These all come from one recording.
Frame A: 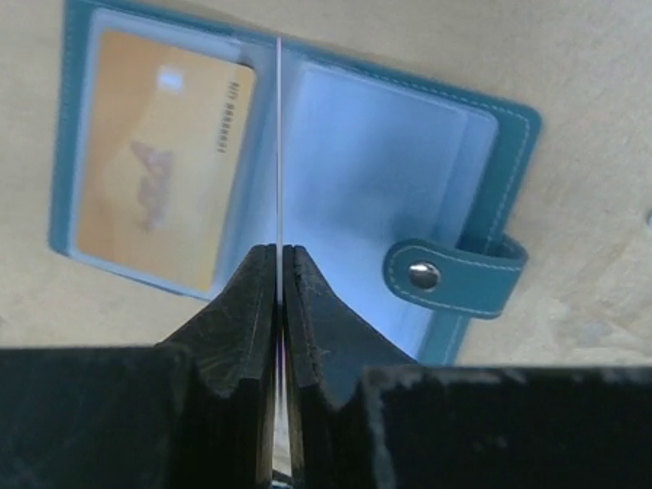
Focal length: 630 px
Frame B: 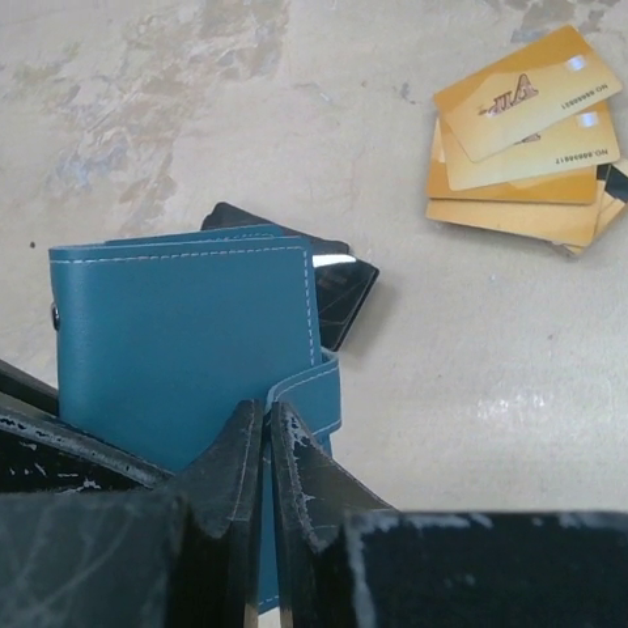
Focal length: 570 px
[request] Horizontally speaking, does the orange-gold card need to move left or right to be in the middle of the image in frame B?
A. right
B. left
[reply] B
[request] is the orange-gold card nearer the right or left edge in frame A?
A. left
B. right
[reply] A
